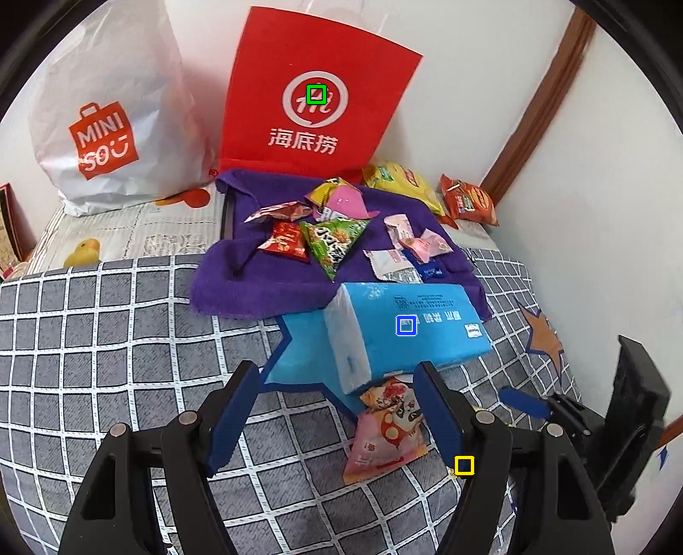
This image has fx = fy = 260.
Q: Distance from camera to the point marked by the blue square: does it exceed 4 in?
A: Yes
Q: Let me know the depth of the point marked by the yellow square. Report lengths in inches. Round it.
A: 2 in
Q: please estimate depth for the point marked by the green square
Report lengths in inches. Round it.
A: 10 in
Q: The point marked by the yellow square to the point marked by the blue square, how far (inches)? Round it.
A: 6 in
